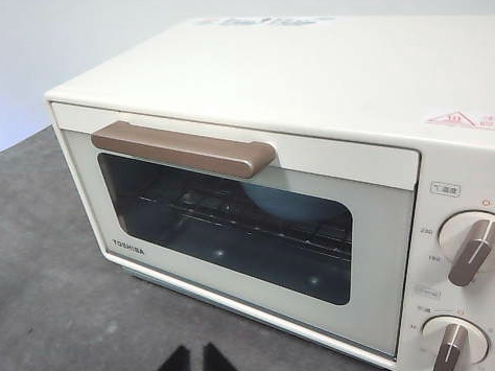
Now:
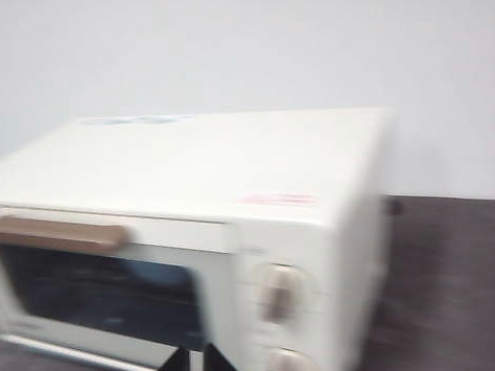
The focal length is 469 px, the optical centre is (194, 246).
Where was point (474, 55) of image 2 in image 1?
out of view
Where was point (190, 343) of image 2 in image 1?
[319, 290]
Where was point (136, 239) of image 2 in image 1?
[280, 162]
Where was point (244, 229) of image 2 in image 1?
[443, 159]
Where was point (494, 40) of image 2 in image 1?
out of view
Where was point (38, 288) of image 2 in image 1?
[143, 209]
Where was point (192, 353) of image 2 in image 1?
[319, 302]
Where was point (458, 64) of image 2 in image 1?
out of view
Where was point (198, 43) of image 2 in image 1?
out of view
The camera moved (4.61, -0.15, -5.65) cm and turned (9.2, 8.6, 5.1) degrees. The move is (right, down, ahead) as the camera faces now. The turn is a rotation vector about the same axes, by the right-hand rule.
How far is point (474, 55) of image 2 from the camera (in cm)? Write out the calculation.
Match in image 1: out of view, so can't triangulate
Depth ≈ 54.6 cm
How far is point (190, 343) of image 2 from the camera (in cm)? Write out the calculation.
Match in image 1: (319, 290)
Lens distortion: small
With the camera's turn undone = (319, 290) rotated by (-9.2, -8.6, -5.1) degrees = (255, 357)
Disparity in x = 255 − 190 = 65 px
Pixels from centre = 255 − 194 = 61 px
Depth = (focal length × move right − pixels from centre × move ahead) ÷ disparity = (469 × 4.61 − 61 × (-5.65)) ÷ 65 = (2162.09 − (-344.65)) ÷ 65 = 2506.74 ÷ 65 = 38.6 cm
